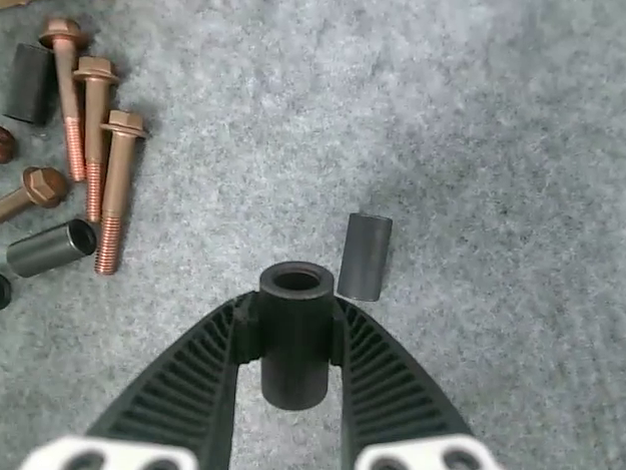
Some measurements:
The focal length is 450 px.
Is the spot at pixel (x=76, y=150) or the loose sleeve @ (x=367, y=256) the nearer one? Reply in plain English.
Measured from the camera, the closer of the spot at pixel (x=76, y=150) and the loose sleeve @ (x=367, y=256) is the loose sleeve @ (x=367, y=256).
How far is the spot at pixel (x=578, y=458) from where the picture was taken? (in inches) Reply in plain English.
Seen from the camera, the spot at pixel (x=578, y=458) lies at a depth of 7.0 inches.
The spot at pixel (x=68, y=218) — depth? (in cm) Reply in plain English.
The spot at pixel (x=68, y=218) is at a depth of 22.1 centimeters.
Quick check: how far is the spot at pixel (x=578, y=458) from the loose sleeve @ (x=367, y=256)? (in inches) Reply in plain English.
From the spot at pixel (x=578, y=458) to the loose sleeve @ (x=367, y=256) it is 4.6 inches.
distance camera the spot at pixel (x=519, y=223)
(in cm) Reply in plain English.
In this image, the depth of the spot at pixel (x=519, y=223) is roughly 18.6 centimeters.
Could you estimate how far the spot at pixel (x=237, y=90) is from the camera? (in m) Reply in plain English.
Looking through the camera, the spot at pixel (x=237, y=90) is about 0.208 meters away.
